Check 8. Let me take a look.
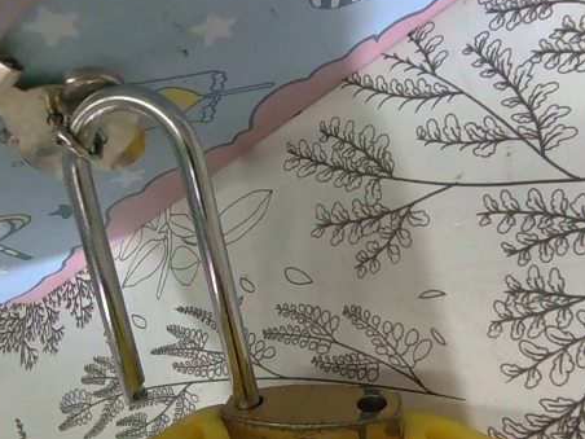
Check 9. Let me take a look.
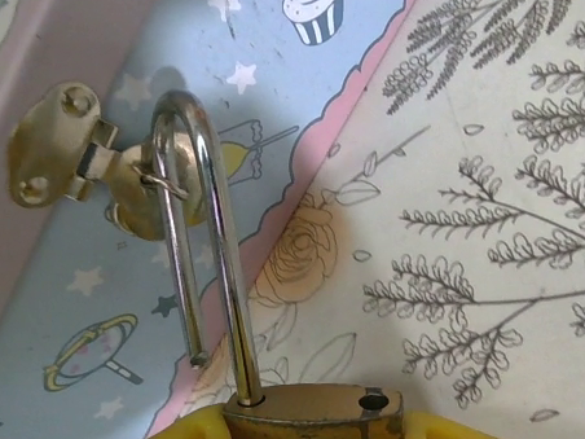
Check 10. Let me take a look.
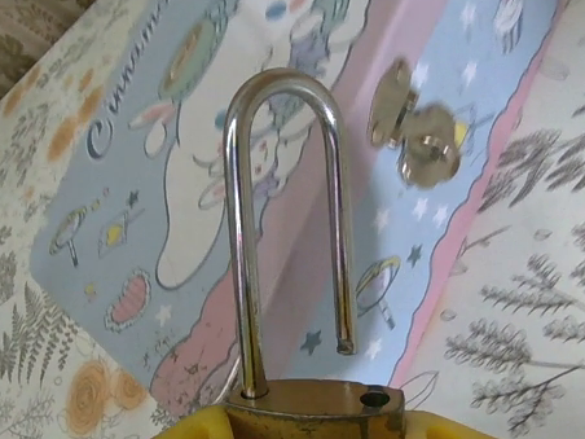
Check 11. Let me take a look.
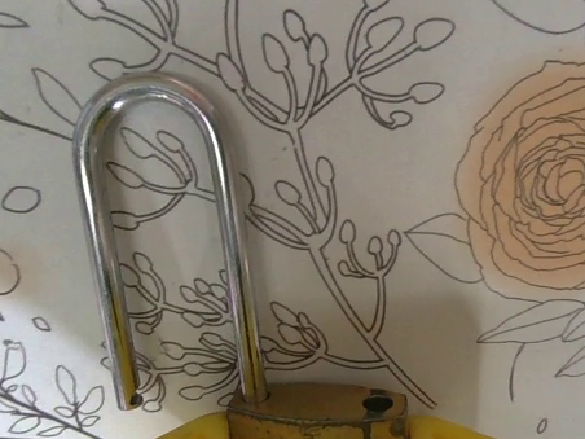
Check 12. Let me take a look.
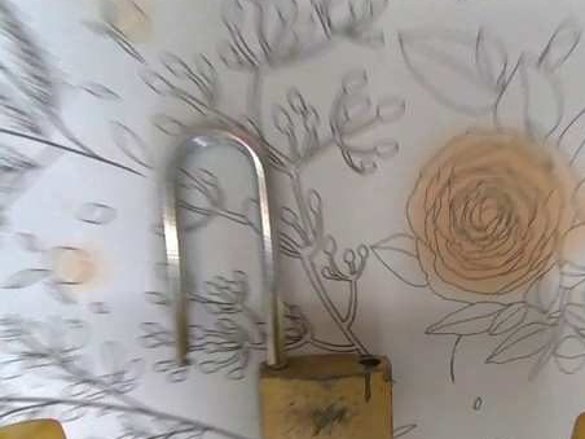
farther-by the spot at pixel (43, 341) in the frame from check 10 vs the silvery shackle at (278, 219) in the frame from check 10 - 209 millimeters
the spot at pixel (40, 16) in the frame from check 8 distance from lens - 65 millimeters
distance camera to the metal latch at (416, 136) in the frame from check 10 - 129 millimeters
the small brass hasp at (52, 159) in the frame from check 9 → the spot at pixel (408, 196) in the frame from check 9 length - 73 millimeters
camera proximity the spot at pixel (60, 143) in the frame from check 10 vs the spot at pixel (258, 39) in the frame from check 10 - the spot at pixel (258, 39) in the frame from check 10
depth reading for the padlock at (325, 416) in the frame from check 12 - 107 millimeters
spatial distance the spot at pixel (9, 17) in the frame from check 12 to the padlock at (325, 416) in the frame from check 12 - 107 millimeters
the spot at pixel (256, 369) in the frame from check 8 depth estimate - 112 millimeters
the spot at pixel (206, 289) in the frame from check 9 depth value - 116 millimeters
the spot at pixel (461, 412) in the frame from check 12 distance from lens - 122 millimeters
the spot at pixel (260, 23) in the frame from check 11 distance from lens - 76 millimeters
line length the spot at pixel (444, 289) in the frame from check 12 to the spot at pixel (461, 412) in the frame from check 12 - 33 millimeters
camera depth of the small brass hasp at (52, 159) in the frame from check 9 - 79 millimeters
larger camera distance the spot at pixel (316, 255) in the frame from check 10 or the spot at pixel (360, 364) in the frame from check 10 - the spot at pixel (360, 364) in the frame from check 10
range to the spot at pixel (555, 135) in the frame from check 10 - 157 millimeters
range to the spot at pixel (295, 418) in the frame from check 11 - 76 millimeters
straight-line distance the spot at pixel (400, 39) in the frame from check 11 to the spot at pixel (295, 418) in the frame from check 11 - 60 millimeters
